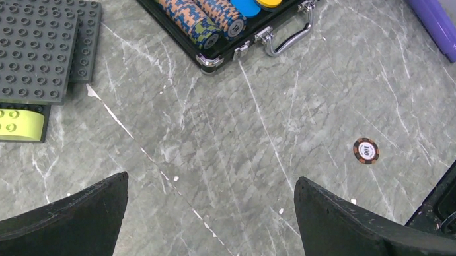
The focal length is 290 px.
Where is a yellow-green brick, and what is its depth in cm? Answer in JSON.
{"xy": [17, 125], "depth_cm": 32.3}
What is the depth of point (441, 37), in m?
0.485
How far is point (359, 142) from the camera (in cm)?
41.9
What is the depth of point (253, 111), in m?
0.407
